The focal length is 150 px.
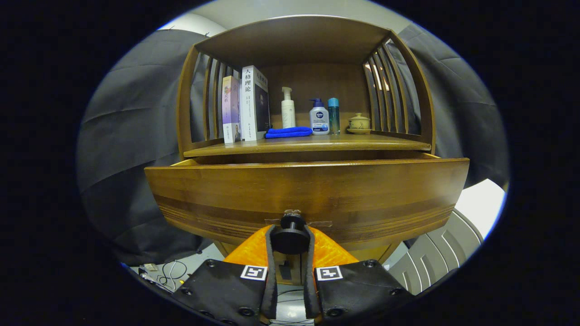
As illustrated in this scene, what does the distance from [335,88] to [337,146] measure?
416 millimetres

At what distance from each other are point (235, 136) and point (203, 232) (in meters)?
0.311

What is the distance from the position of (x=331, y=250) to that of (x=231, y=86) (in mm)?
469

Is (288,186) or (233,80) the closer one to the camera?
(288,186)

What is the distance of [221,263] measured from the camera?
6.3 centimetres

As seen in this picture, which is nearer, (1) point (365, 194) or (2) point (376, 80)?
(1) point (365, 194)

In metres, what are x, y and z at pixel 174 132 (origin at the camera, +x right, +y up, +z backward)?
(-0.700, 0.242, -0.631)

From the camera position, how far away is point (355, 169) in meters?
0.132

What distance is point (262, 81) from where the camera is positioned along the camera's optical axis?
0.412 m

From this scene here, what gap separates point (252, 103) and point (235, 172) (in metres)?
0.298

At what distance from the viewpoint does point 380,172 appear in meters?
0.129

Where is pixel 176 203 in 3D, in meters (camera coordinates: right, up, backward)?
(-0.185, -0.063, -0.172)

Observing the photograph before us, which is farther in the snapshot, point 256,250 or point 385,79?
point 385,79

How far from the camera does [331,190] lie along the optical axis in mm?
140

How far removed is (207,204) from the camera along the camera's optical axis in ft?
0.525

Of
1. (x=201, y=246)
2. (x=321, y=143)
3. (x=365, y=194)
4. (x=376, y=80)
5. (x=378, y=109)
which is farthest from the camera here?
(x=201, y=246)

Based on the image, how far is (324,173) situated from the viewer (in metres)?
0.137

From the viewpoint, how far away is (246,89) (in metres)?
0.339

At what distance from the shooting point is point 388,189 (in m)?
0.131

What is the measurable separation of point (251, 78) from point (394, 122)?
0.428 meters

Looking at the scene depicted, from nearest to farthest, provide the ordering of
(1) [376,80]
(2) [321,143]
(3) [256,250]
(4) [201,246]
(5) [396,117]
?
(3) [256,250] < (2) [321,143] < (5) [396,117] < (1) [376,80] < (4) [201,246]

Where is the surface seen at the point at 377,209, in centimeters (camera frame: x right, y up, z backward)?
(9.1, -5.1, -13.9)

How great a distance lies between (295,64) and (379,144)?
531mm
